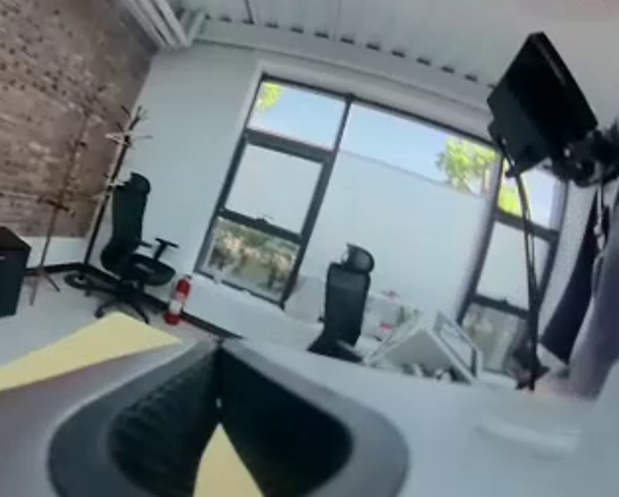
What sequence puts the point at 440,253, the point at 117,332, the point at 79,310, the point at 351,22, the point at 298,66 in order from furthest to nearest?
the point at 440,253, the point at 298,66, the point at 351,22, the point at 79,310, the point at 117,332

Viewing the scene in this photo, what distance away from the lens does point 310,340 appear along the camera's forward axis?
2605 millimetres

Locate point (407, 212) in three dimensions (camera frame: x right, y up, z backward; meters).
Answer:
(0.906, 0.317, -2.828)

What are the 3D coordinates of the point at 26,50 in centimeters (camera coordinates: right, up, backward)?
(-166.2, 119.6, -100.1)

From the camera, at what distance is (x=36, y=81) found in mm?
1186

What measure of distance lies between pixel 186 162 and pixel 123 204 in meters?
0.765

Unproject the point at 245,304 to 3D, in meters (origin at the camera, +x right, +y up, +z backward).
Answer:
(-0.531, -0.494, -2.546)

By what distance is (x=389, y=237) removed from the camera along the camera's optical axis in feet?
9.244

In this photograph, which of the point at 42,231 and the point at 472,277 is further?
the point at 472,277

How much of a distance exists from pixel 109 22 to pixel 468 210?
11.854 ft

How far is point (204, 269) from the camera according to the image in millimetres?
2724

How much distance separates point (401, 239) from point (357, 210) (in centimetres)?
47.8

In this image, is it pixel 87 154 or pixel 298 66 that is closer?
pixel 87 154

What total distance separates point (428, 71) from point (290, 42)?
1272 millimetres

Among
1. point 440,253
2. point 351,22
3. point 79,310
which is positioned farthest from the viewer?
point 440,253

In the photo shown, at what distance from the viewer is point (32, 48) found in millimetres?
1037

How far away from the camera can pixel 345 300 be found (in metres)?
1.896

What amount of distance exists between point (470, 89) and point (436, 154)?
672 millimetres

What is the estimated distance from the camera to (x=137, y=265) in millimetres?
2020

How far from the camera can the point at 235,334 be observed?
100.19 inches

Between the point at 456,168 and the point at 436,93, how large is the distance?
73.6 cm

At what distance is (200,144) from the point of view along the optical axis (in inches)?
97.14

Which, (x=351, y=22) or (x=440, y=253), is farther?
(x=440, y=253)
